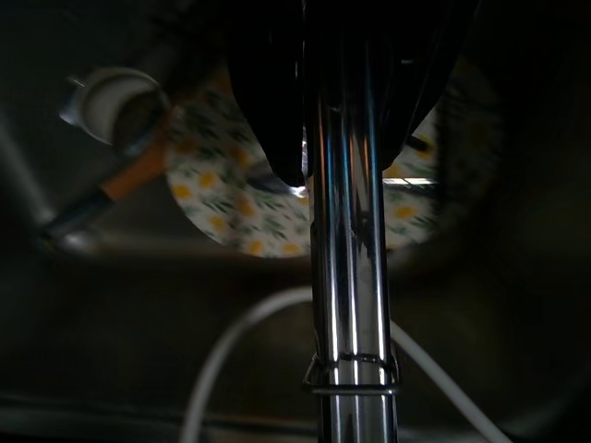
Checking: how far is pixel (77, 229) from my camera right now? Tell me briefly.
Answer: Depth: 36.4 centimetres.
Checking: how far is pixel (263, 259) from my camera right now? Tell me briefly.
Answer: Depth: 35.5 centimetres.
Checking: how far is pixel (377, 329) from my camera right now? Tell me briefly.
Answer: Depth: 7.2 centimetres.
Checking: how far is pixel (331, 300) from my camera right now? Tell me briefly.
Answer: Depth: 7.3 centimetres.
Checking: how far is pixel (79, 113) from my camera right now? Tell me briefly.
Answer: Depth: 28.6 centimetres.
